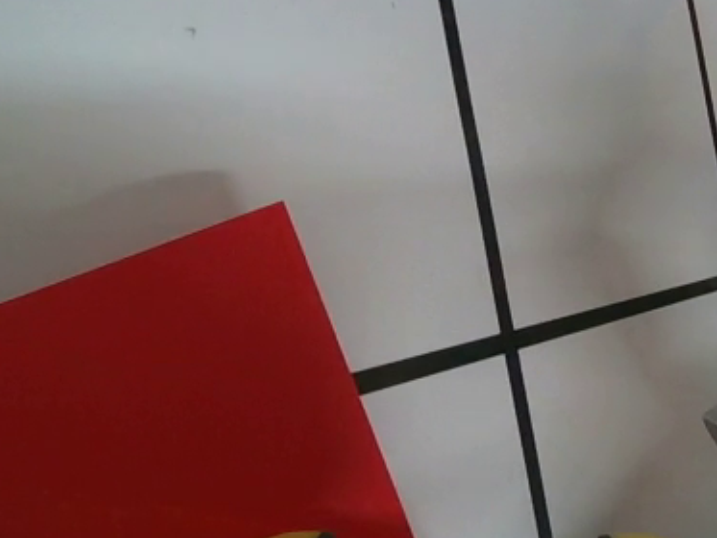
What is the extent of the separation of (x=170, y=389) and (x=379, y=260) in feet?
0.147

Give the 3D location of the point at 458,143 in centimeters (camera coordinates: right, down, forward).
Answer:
(2.0, -2.4, 14.7)

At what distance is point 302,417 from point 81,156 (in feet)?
0.152

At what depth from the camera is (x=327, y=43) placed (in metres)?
0.132

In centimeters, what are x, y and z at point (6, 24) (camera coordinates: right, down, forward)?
(-4.4, -3.1, 10.3)

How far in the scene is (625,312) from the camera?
17.2cm

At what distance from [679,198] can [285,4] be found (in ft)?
0.387

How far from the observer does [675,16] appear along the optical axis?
0.203 meters

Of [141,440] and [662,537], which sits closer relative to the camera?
[141,440]

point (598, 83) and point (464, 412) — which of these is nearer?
point (464, 412)

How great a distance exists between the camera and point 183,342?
0.338 ft

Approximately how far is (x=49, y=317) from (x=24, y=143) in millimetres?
23

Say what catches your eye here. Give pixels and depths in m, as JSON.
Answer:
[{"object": "red paper", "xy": [93, 440], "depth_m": 0.096}]

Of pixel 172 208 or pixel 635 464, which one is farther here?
pixel 635 464

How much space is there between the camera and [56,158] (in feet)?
0.342

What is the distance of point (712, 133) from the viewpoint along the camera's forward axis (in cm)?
20.7

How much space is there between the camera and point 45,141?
104mm

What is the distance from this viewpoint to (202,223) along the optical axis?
0.376 feet
